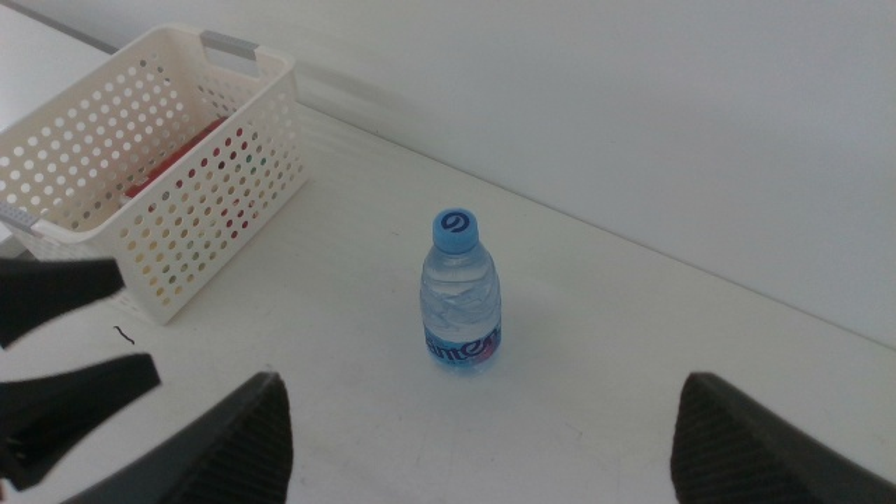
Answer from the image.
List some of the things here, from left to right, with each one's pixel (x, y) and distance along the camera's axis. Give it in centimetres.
1. white plastic basket: [66, 168]; 62.8 cm
2. clear plastic water bottle: [459, 297]; 46.4 cm

